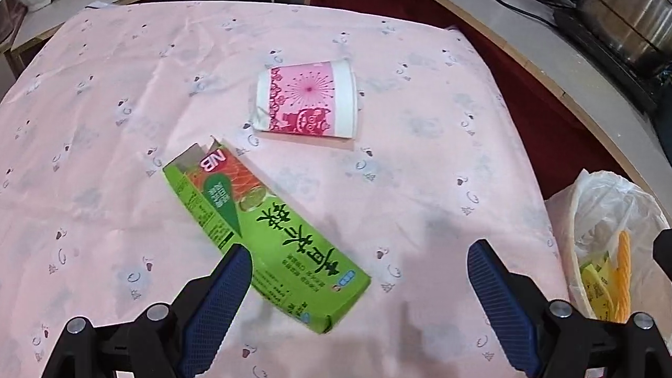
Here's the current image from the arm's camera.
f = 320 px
**Considering only the image's vertical axis, to reach the bin near x=613, y=235, which way does the pink-and-white paper cup need to move?
Options: up | down**
down

**In terms of the image's left and right, which way does the bin near x=613, y=235 go to reach the pink-and-white paper cup?
Options: left | right**
left

**Is the bin near x=613, y=235 closer to the camera or farther from it than the flattened green carton near x=267, y=235?
Options: closer | farther**
farther

